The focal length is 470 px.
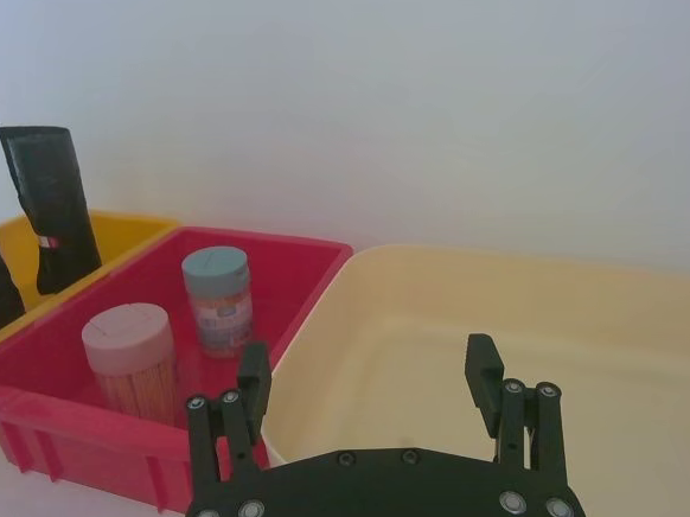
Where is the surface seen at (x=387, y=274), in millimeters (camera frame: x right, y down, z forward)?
(37, 14, 414)

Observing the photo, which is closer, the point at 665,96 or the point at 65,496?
the point at 65,496

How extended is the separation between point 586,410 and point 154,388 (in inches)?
11.55

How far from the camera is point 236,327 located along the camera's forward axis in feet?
1.202

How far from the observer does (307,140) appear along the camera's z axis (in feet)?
1.409

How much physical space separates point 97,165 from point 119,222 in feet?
0.289

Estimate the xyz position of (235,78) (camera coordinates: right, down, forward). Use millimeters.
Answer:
(-99, -163, 423)

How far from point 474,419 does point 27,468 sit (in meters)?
0.287

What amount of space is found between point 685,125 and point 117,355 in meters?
0.419

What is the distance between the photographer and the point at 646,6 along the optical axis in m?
0.314

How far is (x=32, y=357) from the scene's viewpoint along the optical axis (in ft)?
0.994

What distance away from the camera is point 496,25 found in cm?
34.4

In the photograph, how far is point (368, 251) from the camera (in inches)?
15.77

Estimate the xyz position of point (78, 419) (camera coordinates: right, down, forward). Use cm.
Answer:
(-13.2, 8.0, 23.0)

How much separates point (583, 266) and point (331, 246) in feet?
0.690

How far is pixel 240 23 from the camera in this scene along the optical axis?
15.67 inches

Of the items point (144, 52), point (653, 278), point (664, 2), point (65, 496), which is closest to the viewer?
point (65, 496)

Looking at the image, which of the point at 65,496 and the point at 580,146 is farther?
the point at 580,146

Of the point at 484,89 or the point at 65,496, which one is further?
the point at 484,89

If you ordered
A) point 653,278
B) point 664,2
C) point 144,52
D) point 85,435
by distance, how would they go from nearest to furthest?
point 85,435, point 664,2, point 653,278, point 144,52

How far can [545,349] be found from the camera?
0.388 m

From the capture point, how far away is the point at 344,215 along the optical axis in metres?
0.453

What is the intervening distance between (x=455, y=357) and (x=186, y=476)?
9.24 inches
